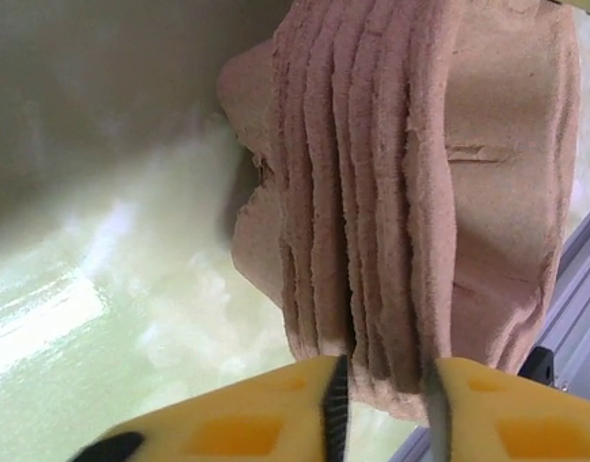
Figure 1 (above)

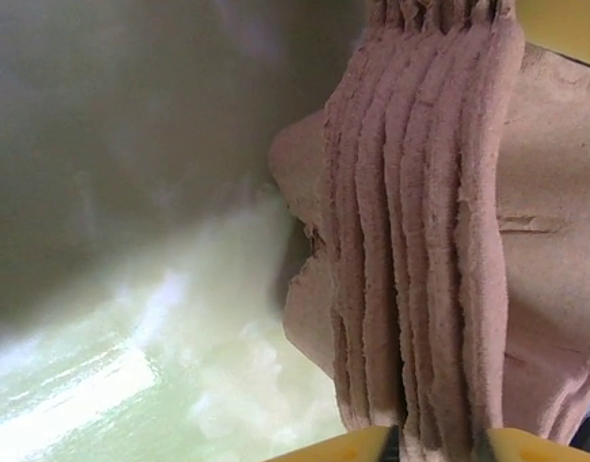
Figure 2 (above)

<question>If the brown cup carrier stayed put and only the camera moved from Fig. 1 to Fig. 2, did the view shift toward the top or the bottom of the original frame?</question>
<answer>the top</answer>
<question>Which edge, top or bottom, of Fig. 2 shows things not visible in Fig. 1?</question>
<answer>top</answer>
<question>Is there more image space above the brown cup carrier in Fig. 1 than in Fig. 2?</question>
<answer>no</answer>
